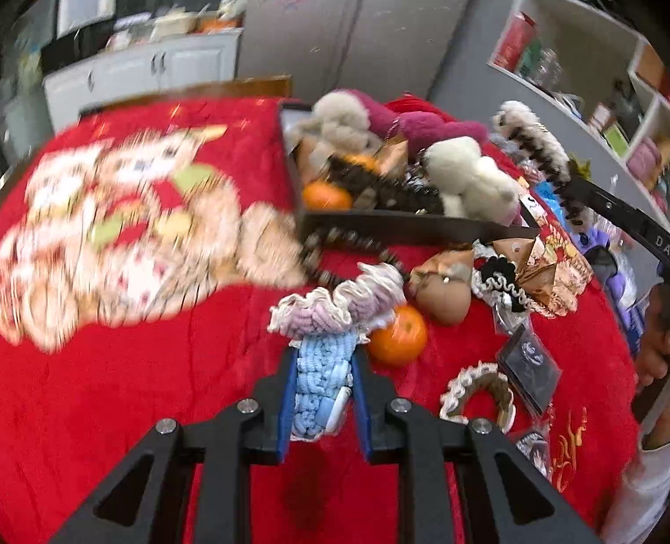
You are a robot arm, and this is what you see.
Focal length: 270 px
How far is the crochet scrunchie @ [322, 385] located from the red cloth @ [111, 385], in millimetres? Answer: 133 millimetres
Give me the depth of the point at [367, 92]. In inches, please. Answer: 41.9 inches
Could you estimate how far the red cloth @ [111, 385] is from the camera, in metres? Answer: 0.112 metres
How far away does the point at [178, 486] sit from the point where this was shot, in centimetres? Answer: 4.5 centimetres
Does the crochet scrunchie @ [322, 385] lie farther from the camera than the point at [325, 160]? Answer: Nope
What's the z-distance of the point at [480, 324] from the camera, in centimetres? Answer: 21.0 centimetres
